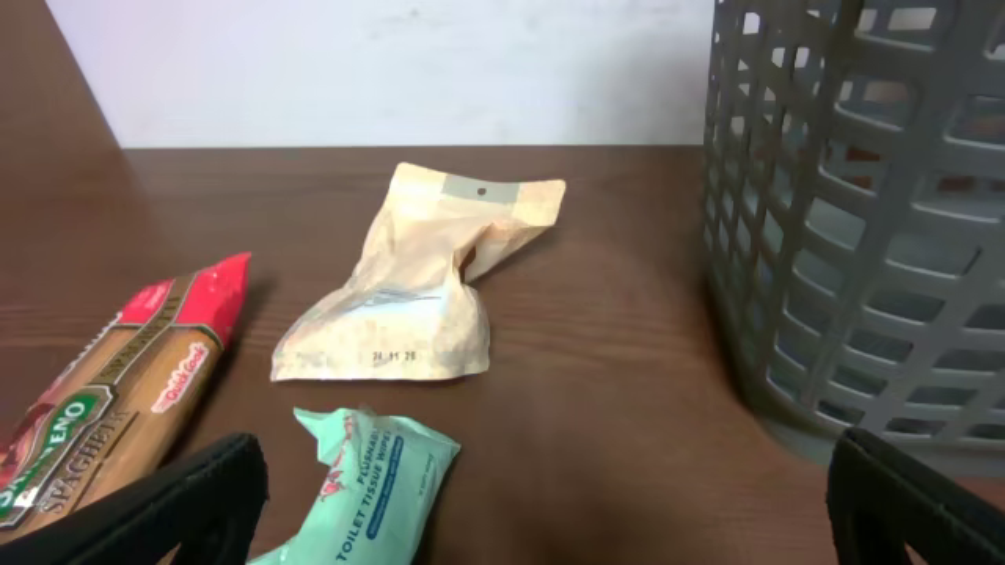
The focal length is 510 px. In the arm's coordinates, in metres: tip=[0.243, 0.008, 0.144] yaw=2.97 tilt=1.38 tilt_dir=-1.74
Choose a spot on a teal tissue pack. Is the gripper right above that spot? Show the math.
Teal tissue pack: pixel (369, 487)
Spot straight below the gripper: below the picture
Offset right in the picture ≈ -0.061 m
Offset up in the picture ≈ 0.063 m
Picture right, in the arm's axes = (cos(yaw), sin(yaw)) = (cos(2.97), sin(2.97)) = (-0.985, 0.171)
Picture up, in the arm's axes = (-sin(yaw), cos(yaw)) = (-0.171, -0.985)
Move = offset right × picture right + offset up × picture up = -0.061 × (-0.985, 0.171) + 0.063 × (-0.171, -0.985) = (0.049, -0.072) m
Goal = tip + move = (0.243, 0.008) + (0.049, -0.072) = (0.292, -0.064) m
Length of the move = √(0.049² + (-0.072)²) = 0.087 m
Lined up (within 0.02 m)? 0.087 ≥ 0.02, so no
